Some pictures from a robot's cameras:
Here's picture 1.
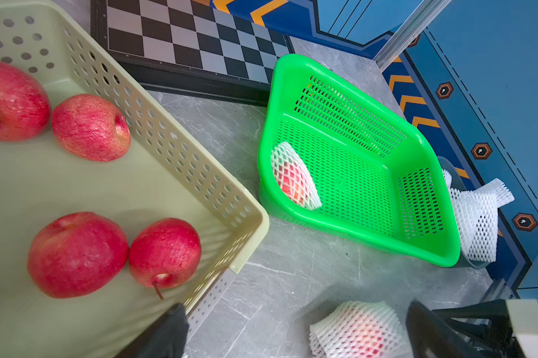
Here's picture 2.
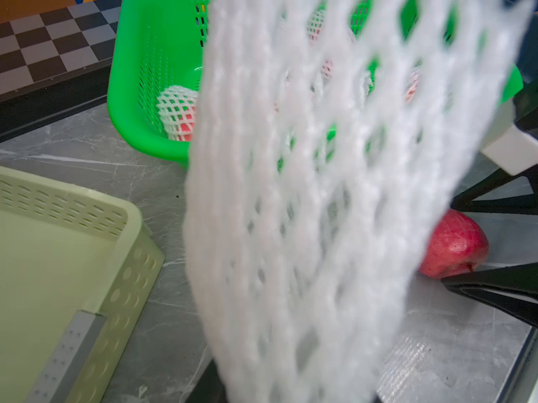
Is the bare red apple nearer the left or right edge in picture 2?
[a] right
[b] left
[a]

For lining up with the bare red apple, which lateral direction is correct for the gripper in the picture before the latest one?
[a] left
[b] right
[a]

